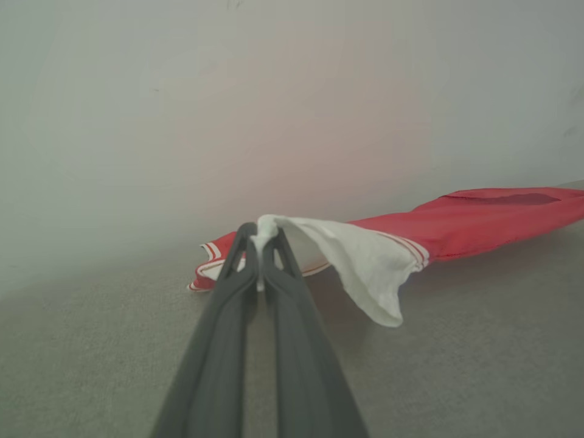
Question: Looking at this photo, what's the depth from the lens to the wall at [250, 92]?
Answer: Approx. 40.3 cm

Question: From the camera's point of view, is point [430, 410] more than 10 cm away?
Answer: Yes

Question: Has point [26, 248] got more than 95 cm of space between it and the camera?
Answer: No

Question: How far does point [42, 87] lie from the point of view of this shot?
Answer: Approx. 33.1 cm

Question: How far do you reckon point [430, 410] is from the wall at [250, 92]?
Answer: Approx. 39.2 cm

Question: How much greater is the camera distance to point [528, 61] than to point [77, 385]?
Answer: Approx. 29.0 cm

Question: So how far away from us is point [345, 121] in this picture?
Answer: Approx. 46.6 cm

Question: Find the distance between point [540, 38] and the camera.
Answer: Approx. 49.0 cm

